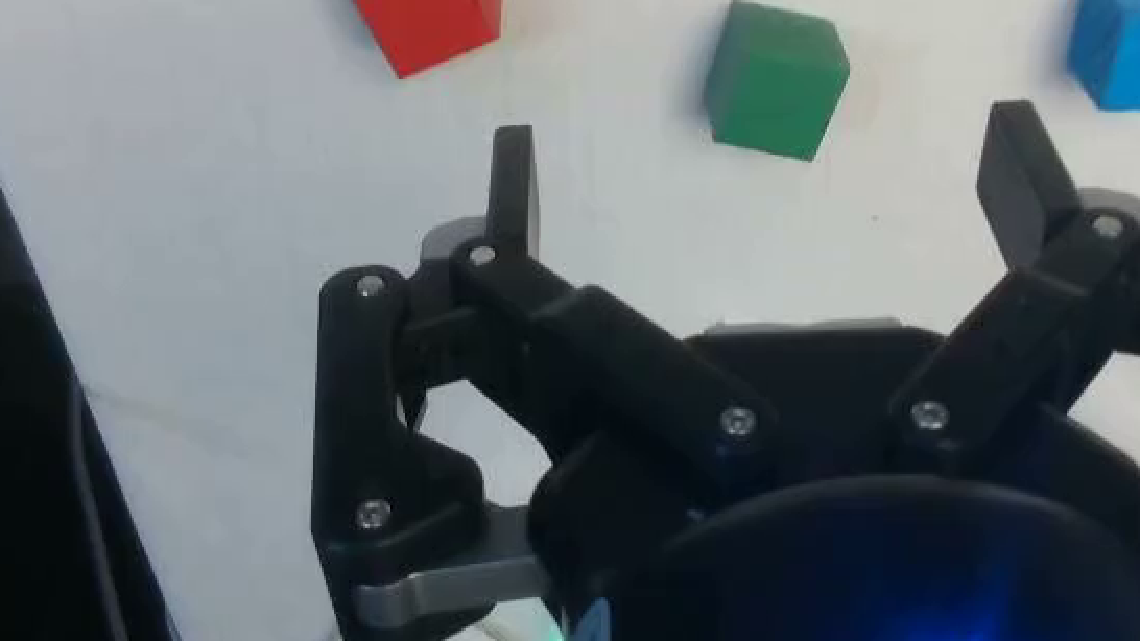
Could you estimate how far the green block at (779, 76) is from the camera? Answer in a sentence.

The green block at (779, 76) is at a depth of 55.5 centimetres.

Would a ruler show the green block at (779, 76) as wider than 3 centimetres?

yes

